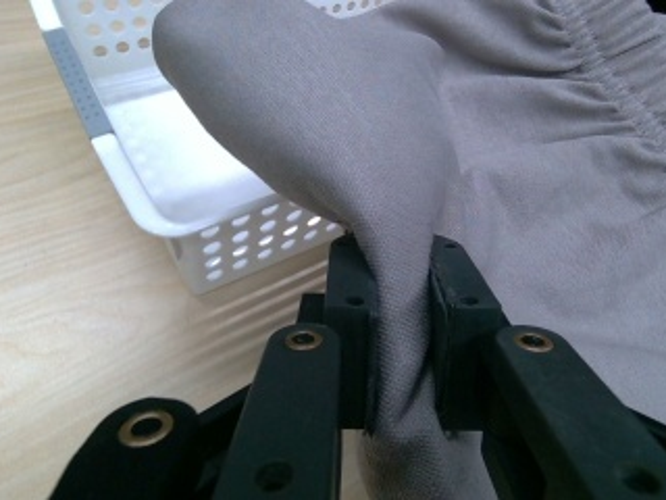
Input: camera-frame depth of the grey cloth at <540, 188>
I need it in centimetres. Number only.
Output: 15.4
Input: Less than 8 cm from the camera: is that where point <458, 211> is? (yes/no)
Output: No
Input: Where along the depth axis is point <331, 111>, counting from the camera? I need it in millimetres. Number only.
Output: 100
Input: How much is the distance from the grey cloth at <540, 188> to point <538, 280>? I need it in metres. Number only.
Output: 0.033
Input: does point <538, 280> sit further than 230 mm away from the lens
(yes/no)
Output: No
